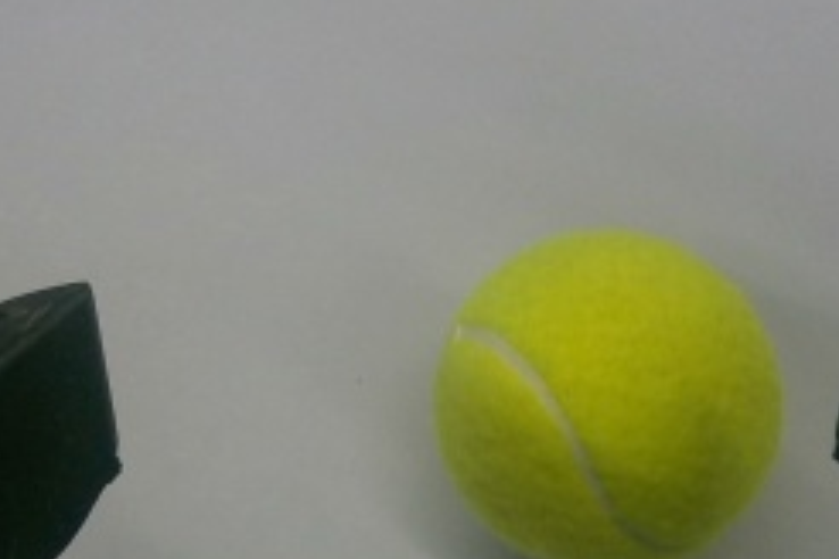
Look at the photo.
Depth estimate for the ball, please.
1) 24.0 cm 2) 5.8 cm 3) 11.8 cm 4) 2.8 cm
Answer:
3
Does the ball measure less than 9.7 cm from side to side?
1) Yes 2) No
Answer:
1
